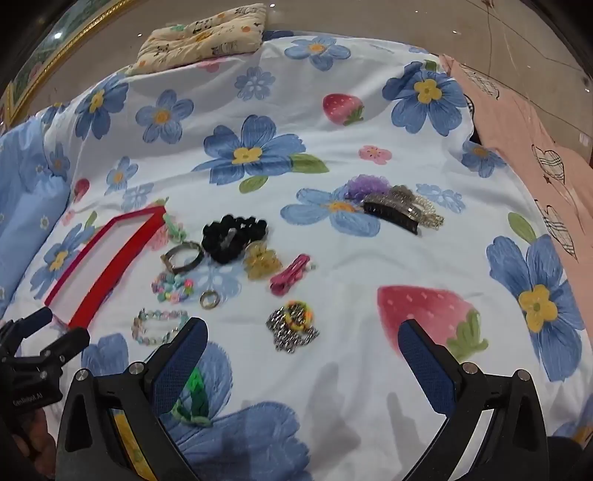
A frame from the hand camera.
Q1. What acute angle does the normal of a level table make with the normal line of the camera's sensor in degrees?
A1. 54

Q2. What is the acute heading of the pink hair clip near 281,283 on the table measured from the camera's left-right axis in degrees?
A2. 49

